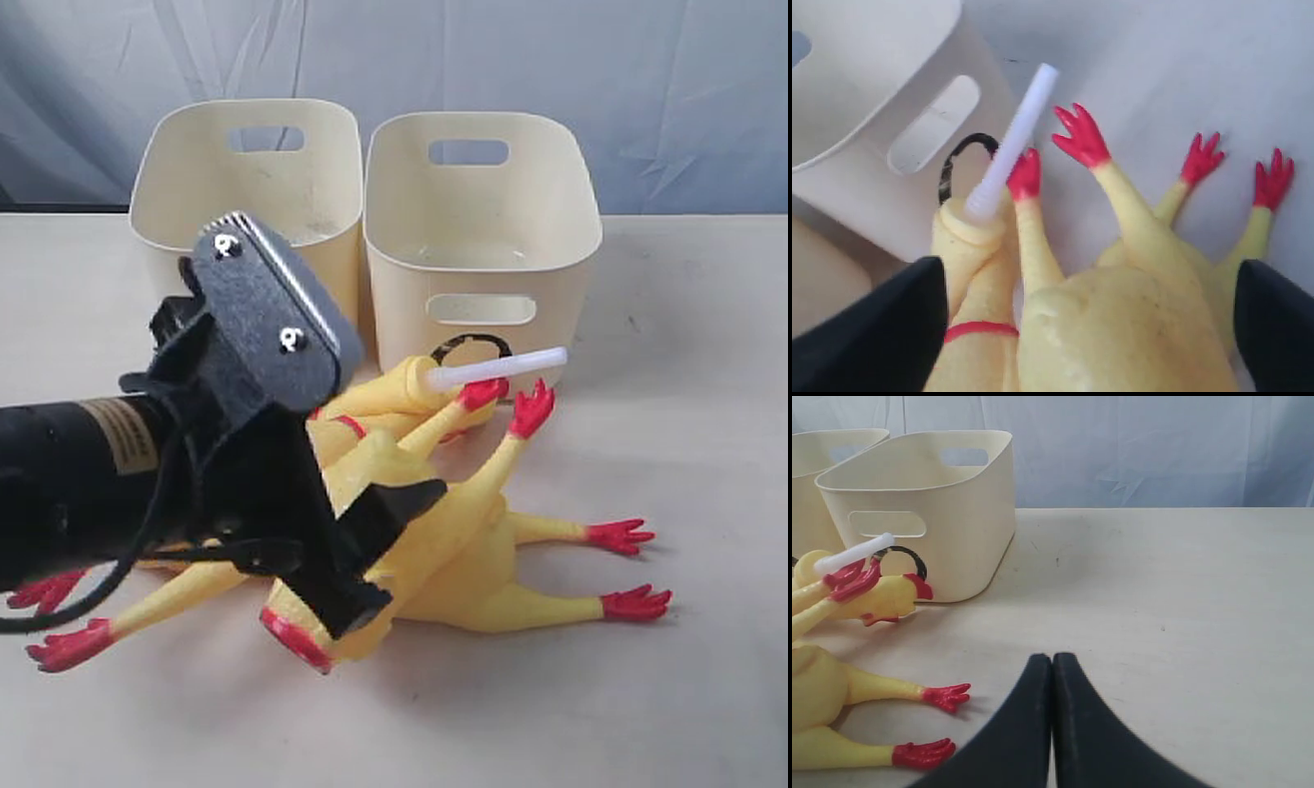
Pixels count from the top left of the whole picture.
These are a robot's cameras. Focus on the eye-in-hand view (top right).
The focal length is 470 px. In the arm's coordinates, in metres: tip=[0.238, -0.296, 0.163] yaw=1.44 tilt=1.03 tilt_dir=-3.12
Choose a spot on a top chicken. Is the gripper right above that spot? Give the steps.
Top chicken: at (1126, 301)
Going straight down, the gripper lands at: (1125, 346)
Error right in the image ≈ 0.001 m
Error up in the image ≈ 0.016 m
Image right, in the arm's axes = (cos(yaw), sin(yaw)) = (cos(1.44), sin(1.44)) = (0.130, 0.991)
Image up, in the arm's axes = (-sin(yaw), cos(yaw)) = (-0.991, 0.130)
Move = error right · image right + error up · image up = 0.001 · (0.130, 0.991) + 0.016 · (-0.991, 0.130) = (-0.016, 0.003) m
Goal = tip + move = (0.238, -0.296) + (-0.016, 0.003) = (0.222, -0.293) m
Distance to move = √((-0.016)² + 0.003²) = 0.016 m
Lined up (within 0.02 m)? 0.016 < 0.02, so yes
